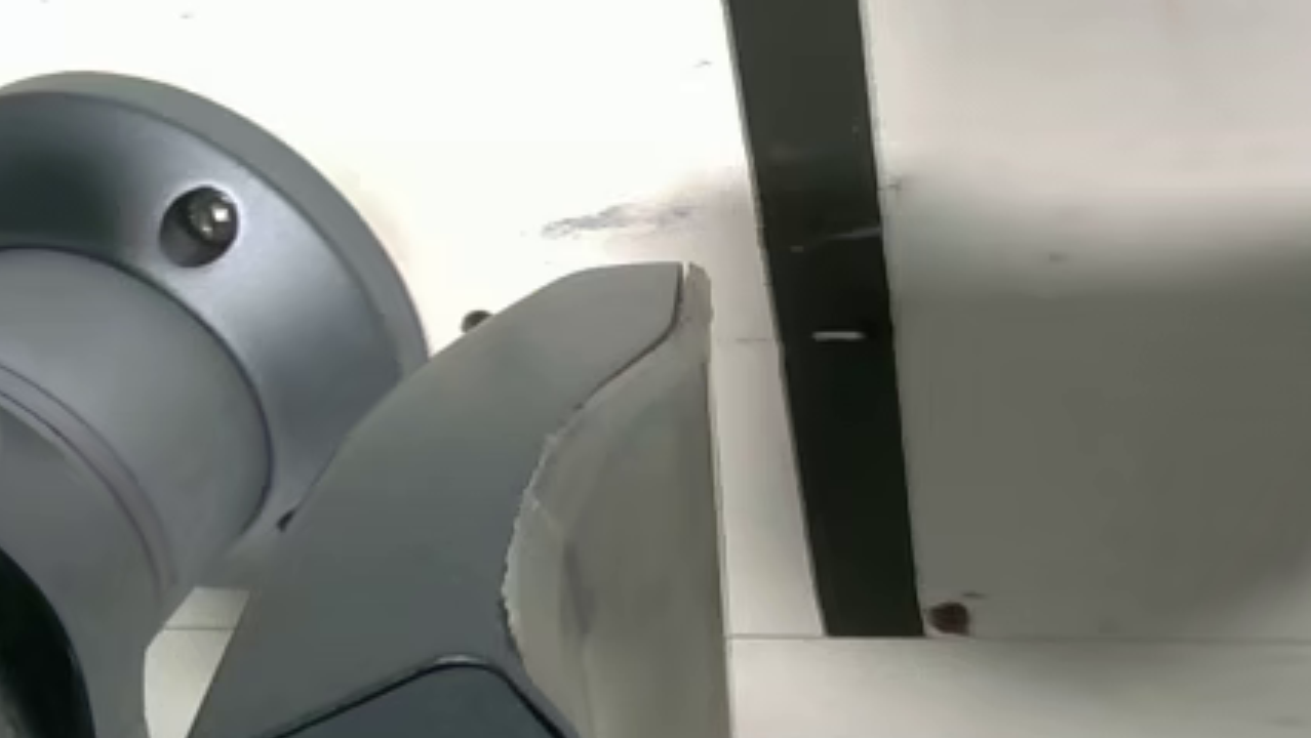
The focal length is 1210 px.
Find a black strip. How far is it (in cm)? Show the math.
Position in the image: (813, 232)
Endpoints: (759, 234), (882, 221)
Apparent span = √((882 − 759)² + (234 − 221)²) = 124 px
Actual span ≈ 2.0 cm
Distance = focal length × actual span / apparent span = 1210 × 2.0 / 124 = 19.5 cm
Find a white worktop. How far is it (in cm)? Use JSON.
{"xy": [1260, 53], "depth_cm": 16.8}
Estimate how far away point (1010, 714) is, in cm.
24.4
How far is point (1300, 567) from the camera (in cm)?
21.3
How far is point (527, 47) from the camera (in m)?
0.19
